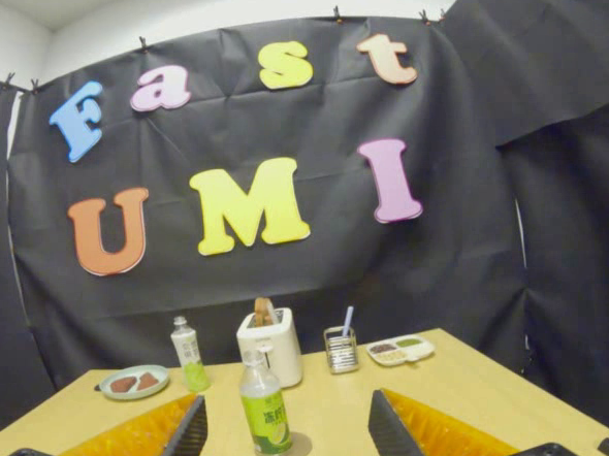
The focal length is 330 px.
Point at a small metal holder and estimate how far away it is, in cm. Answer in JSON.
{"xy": [340, 349], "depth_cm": 75.3}
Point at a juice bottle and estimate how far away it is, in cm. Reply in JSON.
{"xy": [264, 413], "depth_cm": 42.1}
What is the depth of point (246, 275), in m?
0.984
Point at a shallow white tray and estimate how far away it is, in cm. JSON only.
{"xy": [402, 352], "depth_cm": 73.9}
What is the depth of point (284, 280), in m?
0.982
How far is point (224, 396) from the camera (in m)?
0.681
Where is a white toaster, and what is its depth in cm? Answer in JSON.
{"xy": [273, 346], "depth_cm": 68.4}
